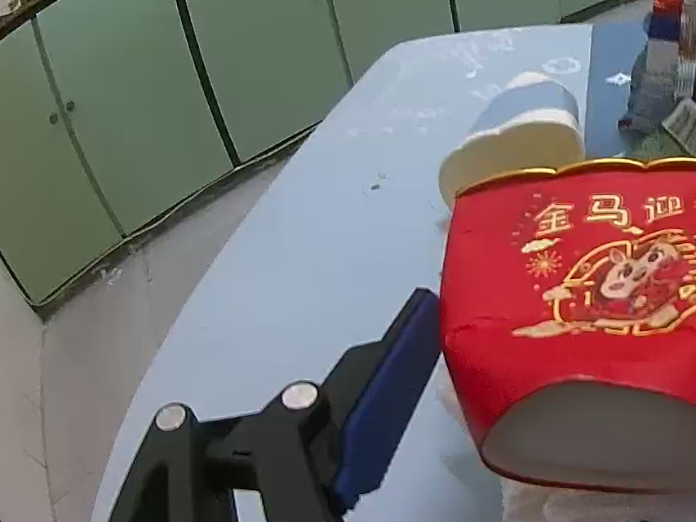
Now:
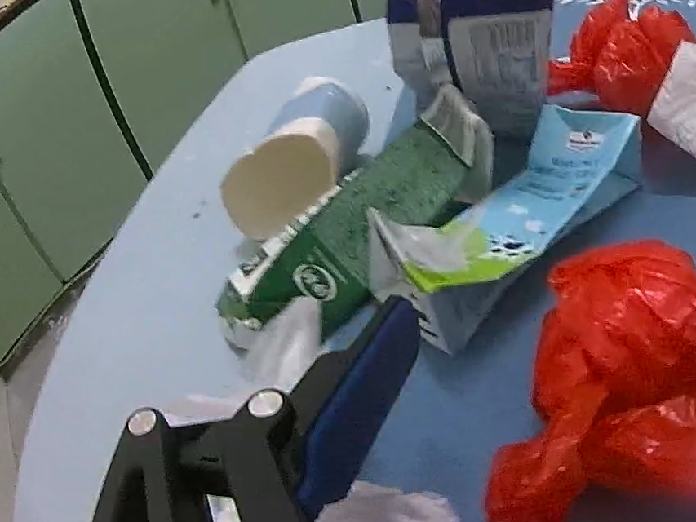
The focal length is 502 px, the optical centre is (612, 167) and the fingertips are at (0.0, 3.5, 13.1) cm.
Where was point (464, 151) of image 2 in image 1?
out of view
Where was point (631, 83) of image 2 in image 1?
out of view
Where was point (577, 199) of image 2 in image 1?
out of view
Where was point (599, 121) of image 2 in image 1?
out of view
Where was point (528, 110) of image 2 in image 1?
out of view
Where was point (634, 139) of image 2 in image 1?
out of view
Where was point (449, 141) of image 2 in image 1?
[688, 146]
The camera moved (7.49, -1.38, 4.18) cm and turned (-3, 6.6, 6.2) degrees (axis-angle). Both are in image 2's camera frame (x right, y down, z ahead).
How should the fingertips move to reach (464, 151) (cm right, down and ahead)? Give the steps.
In image 1: out of view, so can't triangulate
Estimated depth: about 19.4 cm
Right of the camera: about -5.9 cm
Down from the camera: about -0.7 cm
Offset = (right, down, depth) - fingertips = (-5.9, -0.7, 19.4) - (0.0, 3.5, 13.1) = (-5.9, -4.2, 6.3) cm
Is that point where the fingertips would close? no
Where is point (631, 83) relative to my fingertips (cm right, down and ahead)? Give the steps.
In image 1: out of view, so can't triangulate
Estimated depth: about 21.6 cm
Right of the camera = (x - centre x) * depth / focal length = (631 - 612) * 21.6 / 502 = 0.8 cm
Down from the camera = (y - centre y) * depth / focal length = (83 - 167) * 21.6 / 502 = -3.6 cm
Offset = (right, down, depth) - fingertips = (0.8, -3.6, 21.6) - (0.0, 3.5, 13.1) = (0.8, -7.1, 8.5) cm
Is that point where the fingertips would close? no
